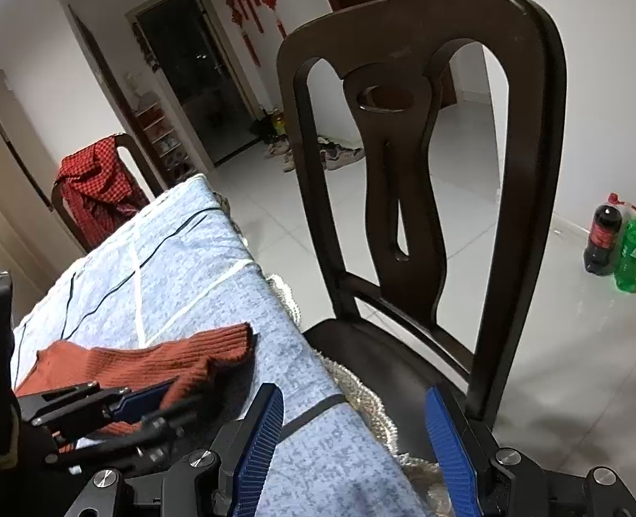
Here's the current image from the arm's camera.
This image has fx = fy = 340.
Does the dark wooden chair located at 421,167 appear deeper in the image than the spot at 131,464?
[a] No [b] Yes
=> [b] Yes
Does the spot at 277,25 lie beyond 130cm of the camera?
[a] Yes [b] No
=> [a] Yes
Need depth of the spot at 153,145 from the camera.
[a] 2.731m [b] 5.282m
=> [a] 2.731m
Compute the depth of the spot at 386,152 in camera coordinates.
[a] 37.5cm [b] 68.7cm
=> [a] 37.5cm
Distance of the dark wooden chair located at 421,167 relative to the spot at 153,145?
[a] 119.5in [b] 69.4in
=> [a] 119.5in
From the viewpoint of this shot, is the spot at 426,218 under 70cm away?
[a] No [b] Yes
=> [b] Yes
